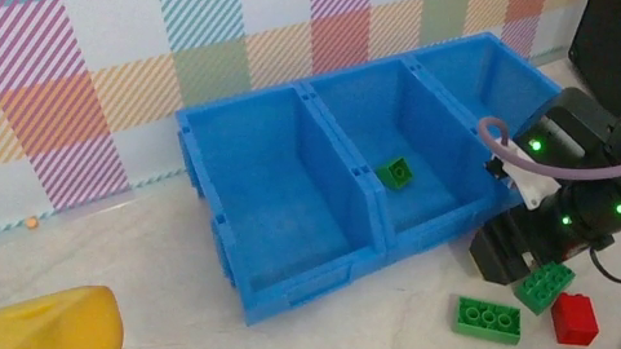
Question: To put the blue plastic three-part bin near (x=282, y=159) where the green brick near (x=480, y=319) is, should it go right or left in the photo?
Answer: right

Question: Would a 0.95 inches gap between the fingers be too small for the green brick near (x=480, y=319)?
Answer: yes

